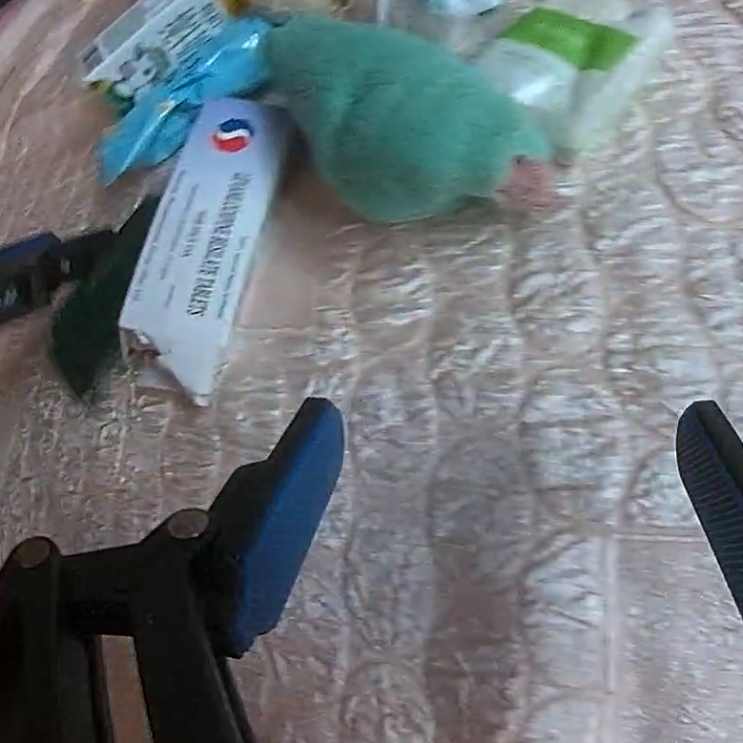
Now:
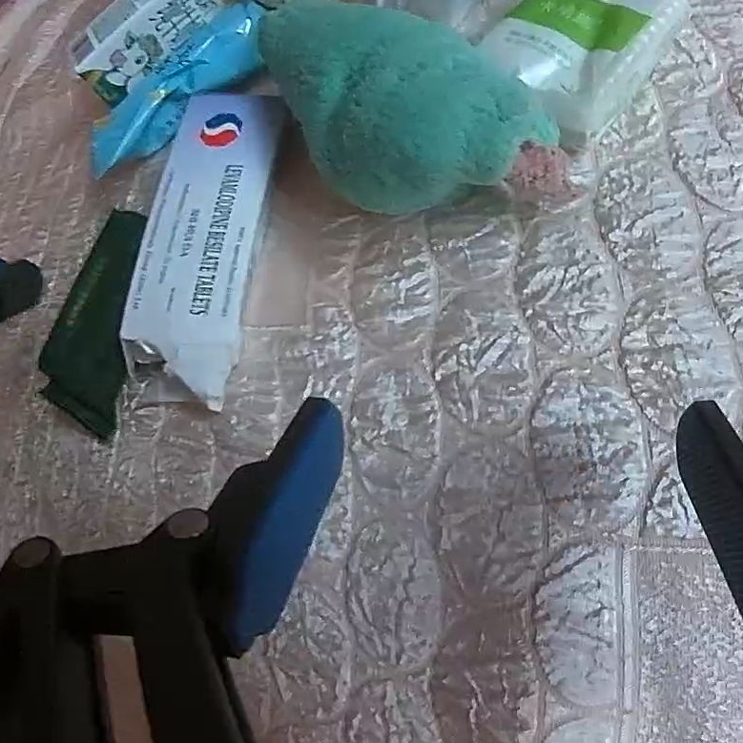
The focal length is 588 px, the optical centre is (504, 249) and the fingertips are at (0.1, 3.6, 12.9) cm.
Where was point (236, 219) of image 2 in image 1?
[240, 227]
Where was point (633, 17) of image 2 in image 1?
[622, 38]
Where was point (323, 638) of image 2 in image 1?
[322, 623]
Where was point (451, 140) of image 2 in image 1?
[450, 153]
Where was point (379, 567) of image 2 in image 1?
[376, 555]
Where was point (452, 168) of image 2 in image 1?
[450, 179]
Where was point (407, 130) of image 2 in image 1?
[408, 143]
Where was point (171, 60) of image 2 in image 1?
[179, 72]
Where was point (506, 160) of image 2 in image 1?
[501, 173]
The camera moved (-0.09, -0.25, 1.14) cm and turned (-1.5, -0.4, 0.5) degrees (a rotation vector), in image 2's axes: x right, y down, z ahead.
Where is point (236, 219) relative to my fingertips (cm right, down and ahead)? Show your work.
In image 1: (240, 227)
Lens distortion: too large to triangulate
Depth by eye ≈ 19.3 cm
Right of the camera ≈ -9.5 cm
Down from the camera ≈ -1.0 cm
From the fingertips = (right, down, depth) - fingertips = (-9.5, -1.0, 19.3) - (0.1, 3.6, 12.9) = (-9.6, -4.6, 6.4) cm
Between the fingers? no
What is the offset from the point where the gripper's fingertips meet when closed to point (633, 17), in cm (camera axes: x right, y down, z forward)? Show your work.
In image 1: (622, 38)
Lens distortion: too large to triangulate
Depth by eye ≈ 19.0 cm
Right of the camera ≈ 4.5 cm
Down from the camera ≈ -8.1 cm
From the fingertips = (right, down, depth) - fingertips = (4.5, -8.1, 19.0) - (0.1, 3.6, 12.9) = (4.4, -11.7, 6.1) cm
Between the fingers? no
